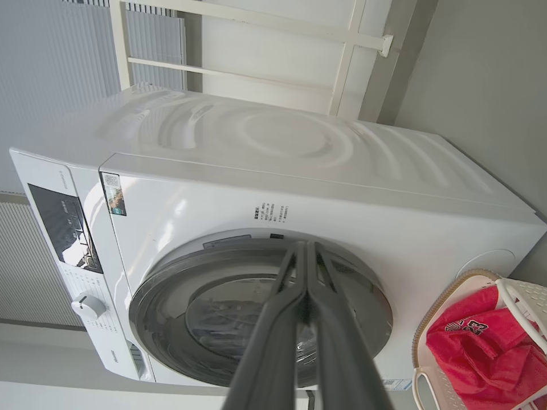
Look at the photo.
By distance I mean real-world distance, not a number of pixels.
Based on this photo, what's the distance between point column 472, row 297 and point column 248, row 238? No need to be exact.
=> 369 millimeters
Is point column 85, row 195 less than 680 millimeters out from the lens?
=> yep
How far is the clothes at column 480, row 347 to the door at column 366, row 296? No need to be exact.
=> 183 millimeters
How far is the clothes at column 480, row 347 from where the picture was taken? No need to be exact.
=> 389 millimeters
